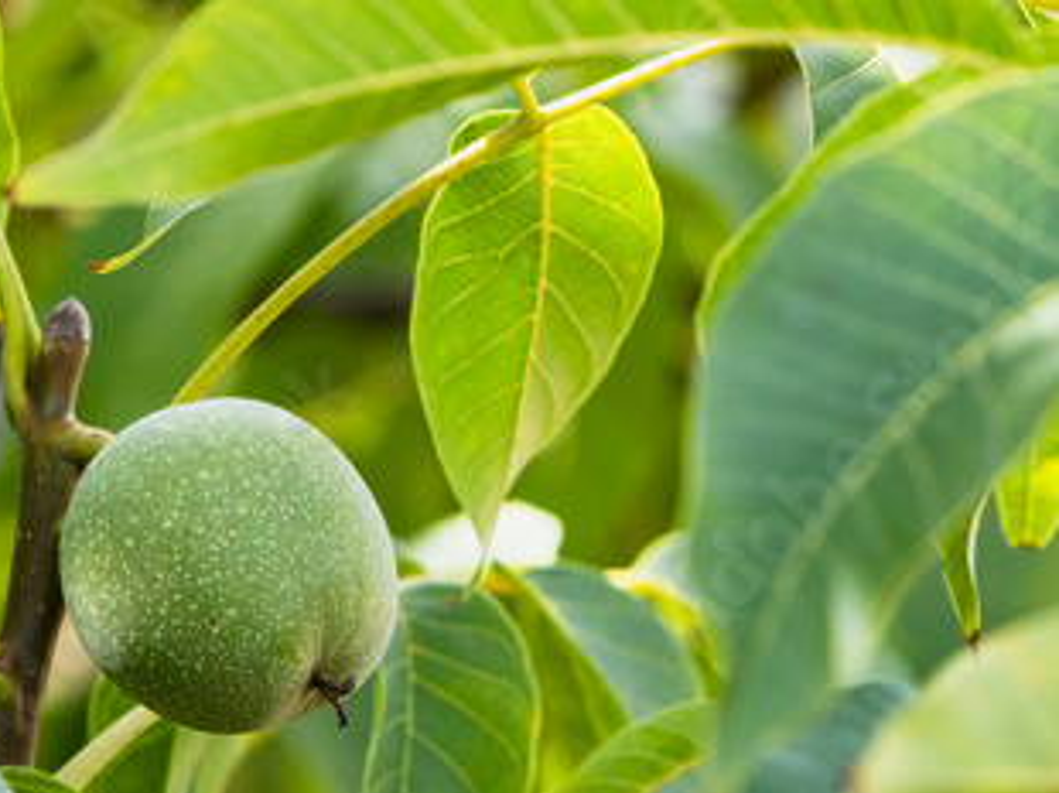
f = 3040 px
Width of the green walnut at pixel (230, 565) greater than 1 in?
Yes.
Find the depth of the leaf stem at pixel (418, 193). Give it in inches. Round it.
16 in.
